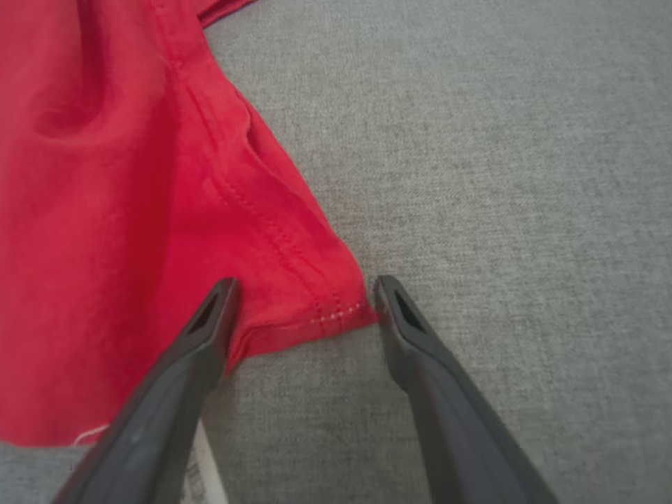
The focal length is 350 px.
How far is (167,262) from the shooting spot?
0.101 metres

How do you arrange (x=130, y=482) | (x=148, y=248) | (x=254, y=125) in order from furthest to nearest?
(x=254, y=125), (x=148, y=248), (x=130, y=482)

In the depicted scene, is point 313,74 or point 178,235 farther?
point 313,74

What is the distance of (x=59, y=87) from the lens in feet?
0.310

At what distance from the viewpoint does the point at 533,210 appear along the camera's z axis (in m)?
0.106

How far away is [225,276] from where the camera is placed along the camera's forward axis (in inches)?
3.90

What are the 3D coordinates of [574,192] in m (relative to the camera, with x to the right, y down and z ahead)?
(0.074, -0.018, 0.108)

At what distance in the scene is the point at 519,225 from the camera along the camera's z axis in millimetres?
103

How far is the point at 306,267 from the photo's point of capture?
97mm

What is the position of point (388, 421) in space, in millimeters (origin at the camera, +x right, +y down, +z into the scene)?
(13, 41, 83)

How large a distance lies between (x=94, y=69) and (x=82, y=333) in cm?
9.0

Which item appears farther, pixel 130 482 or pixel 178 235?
pixel 178 235

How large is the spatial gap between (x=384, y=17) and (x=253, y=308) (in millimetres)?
146

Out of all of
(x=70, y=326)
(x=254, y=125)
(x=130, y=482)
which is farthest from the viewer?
(x=254, y=125)

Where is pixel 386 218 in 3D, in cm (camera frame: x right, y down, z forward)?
(1.5, -1.0, 10.5)

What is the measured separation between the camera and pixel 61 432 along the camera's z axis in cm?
7.1

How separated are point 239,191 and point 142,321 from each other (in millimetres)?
46

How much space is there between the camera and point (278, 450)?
0.081 m

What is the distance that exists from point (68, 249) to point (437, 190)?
4.10 inches

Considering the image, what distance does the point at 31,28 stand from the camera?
0.337 feet

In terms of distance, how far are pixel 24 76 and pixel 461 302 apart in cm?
14.4

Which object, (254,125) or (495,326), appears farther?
(254,125)

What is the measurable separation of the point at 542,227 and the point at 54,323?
13.1 centimetres
